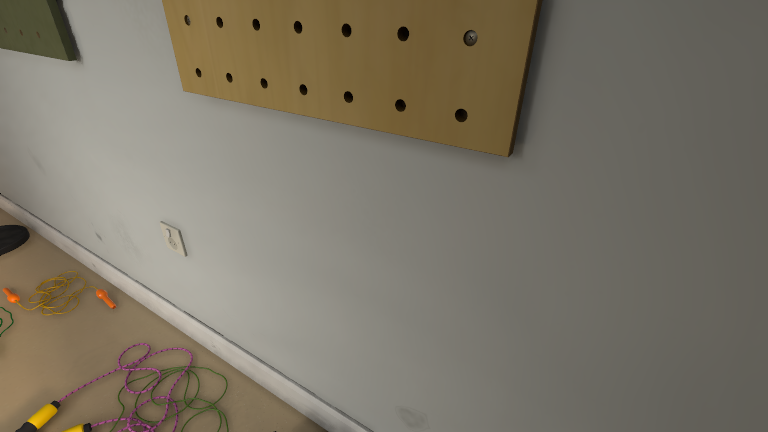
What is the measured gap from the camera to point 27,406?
104.6cm

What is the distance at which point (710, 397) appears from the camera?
44.2 cm

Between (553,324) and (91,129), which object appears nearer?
(553,324)

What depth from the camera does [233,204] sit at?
817 millimetres

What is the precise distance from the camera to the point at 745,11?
30.2 centimetres

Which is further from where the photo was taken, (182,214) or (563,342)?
(182,214)

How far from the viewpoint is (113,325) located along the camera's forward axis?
130.9 centimetres

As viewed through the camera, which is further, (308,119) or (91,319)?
(91,319)

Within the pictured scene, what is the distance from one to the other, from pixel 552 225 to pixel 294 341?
69.6 centimetres

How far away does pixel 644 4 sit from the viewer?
332 mm

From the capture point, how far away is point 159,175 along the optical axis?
3.090 feet

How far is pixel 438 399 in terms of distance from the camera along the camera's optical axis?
71.6 centimetres

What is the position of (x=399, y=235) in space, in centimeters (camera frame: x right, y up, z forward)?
(2.5, -3.1, 59.7)

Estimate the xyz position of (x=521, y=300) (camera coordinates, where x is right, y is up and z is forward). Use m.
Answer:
(0.192, -0.118, 0.526)

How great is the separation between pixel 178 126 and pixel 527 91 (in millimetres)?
716

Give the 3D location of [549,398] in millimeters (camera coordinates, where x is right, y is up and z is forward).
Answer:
(251, -276, 572)

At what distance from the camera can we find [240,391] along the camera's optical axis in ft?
3.598

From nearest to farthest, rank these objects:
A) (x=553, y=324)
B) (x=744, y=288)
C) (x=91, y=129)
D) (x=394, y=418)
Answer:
(x=744, y=288), (x=553, y=324), (x=394, y=418), (x=91, y=129)

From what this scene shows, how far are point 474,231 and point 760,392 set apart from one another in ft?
1.149

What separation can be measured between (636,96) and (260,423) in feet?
3.606

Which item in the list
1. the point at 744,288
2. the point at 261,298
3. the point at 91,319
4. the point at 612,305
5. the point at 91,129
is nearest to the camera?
the point at 744,288

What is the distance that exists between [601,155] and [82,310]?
66.52 inches

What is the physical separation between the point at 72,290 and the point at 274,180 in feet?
4.268
